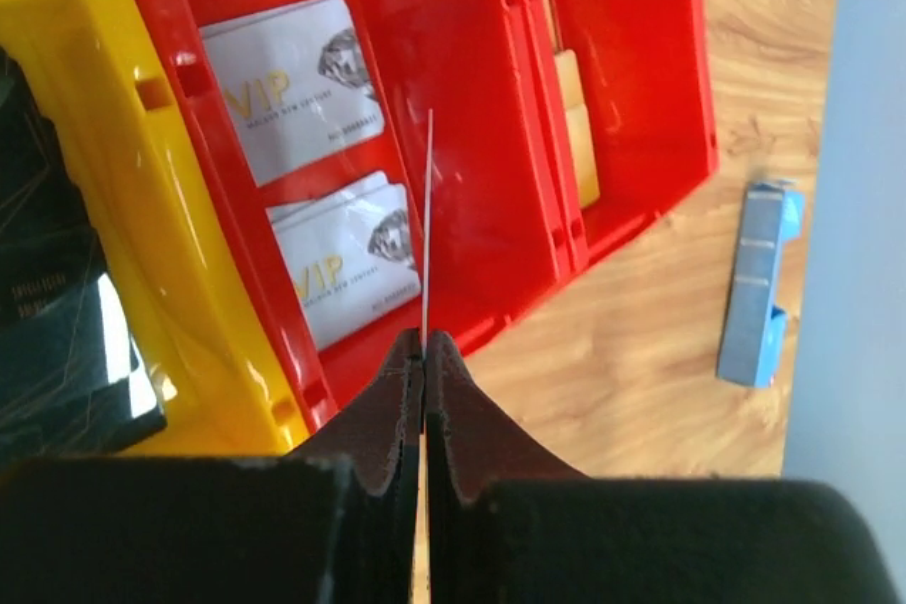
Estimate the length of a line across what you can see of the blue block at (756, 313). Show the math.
Actual size ≈ 16.4 cm
Edges: (745, 385), (778, 181)
Apparent size = √((778 − 745)² + (385 − 181)²) = 207 px
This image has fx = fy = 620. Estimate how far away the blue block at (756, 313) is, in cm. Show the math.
Distance = focal length × actual size / apparent size = 620 × 16.4 / 207 = 49.1 cm
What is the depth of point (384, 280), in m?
0.275
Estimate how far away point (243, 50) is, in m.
0.220
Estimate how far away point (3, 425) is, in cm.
18.7
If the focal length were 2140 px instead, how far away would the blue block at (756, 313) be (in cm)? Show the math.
Distance = focal length × actual size / apparent size = 2140 × 16.4 / 207 = 169.5 cm
